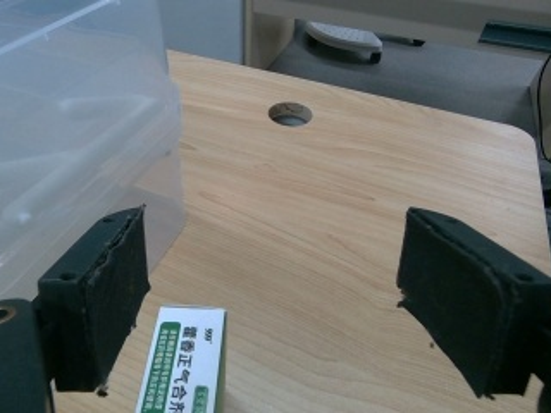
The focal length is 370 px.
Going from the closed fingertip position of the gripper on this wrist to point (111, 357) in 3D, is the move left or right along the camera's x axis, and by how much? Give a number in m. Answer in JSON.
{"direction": "left", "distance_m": 0.031}

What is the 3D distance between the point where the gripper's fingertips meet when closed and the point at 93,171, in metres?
0.109

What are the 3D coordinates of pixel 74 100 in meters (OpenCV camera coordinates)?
(-0.090, -0.047, 0.159)

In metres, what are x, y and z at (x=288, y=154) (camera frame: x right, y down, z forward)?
(0.012, -0.052, 0.373)

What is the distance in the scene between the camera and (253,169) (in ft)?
1.158

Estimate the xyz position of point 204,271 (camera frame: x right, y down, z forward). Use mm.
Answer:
(-53, 47, 270)

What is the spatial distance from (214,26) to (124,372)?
4.872 feet

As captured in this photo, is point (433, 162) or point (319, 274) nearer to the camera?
point (319, 274)

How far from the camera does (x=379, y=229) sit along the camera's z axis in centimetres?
31.3

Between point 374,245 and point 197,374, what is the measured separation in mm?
202

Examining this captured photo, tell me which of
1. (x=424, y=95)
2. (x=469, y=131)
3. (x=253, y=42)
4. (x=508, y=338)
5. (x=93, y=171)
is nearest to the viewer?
(x=508, y=338)

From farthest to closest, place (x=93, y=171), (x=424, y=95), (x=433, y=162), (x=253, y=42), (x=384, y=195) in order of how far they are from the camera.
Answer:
(x=424, y=95) → (x=253, y=42) → (x=433, y=162) → (x=384, y=195) → (x=93, y=171)

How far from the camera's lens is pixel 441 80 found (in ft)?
5.617

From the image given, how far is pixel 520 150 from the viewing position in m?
0.402

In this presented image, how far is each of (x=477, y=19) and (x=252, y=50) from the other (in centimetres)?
77.3

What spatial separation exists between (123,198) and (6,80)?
88mm

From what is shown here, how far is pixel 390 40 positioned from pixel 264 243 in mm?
2006

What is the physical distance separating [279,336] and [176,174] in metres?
0.132

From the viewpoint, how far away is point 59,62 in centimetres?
14.6

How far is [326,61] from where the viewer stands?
5.855 ft

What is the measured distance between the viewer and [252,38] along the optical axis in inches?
57.69

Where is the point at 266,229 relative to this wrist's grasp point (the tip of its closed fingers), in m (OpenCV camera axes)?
(-0.006, 0.010, 0.190)

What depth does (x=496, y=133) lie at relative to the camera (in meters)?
0.421

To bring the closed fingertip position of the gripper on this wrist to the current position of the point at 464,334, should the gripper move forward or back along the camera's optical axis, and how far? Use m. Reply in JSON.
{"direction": "back", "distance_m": 0.033}

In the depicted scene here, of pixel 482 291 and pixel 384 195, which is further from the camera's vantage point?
pixel 384 195

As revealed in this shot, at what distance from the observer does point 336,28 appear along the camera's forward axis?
70.50 inches

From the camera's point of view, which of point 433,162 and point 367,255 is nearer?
point 367,255
